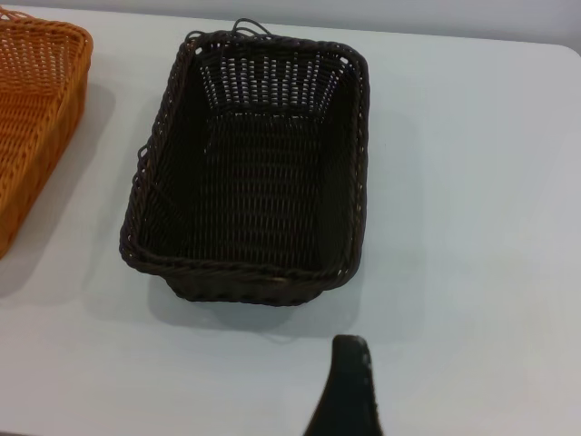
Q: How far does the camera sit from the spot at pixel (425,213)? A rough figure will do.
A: 58 centimeters
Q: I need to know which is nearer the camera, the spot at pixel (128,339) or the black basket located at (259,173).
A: the spot at pixel (128,339)
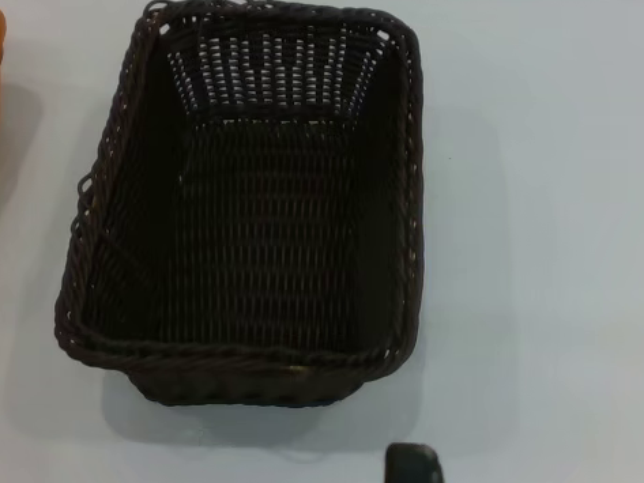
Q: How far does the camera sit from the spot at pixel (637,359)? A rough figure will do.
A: 53 centimeters
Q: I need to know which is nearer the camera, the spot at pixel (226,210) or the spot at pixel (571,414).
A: the spot at pixel (571,414)
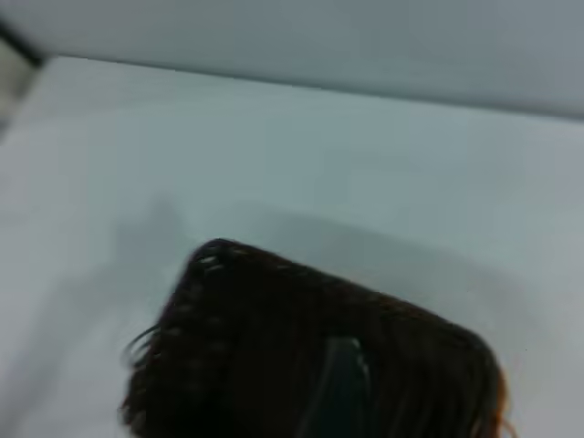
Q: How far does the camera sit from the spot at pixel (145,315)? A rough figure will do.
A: 70 centimeters
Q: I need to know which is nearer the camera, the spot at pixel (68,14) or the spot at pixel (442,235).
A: the spot at pixel (442,235)
